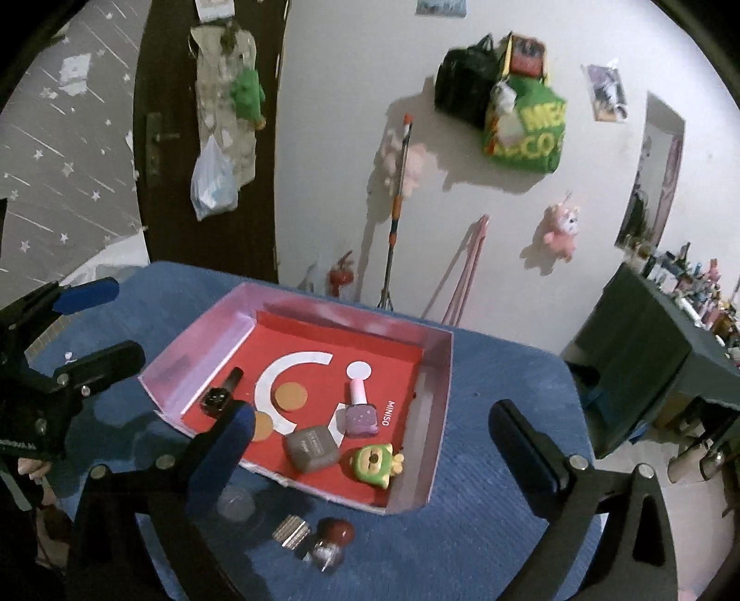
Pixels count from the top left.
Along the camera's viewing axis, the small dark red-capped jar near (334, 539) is 18.7 cm out.
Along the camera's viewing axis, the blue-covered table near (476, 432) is 31.1 cm out.
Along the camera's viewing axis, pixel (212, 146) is 76.8 cm out.
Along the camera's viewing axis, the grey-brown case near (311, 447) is 26.1 cm out.
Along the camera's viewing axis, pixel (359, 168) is 117.2 cm out.
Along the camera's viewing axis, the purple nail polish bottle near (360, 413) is 30.0 cm out.
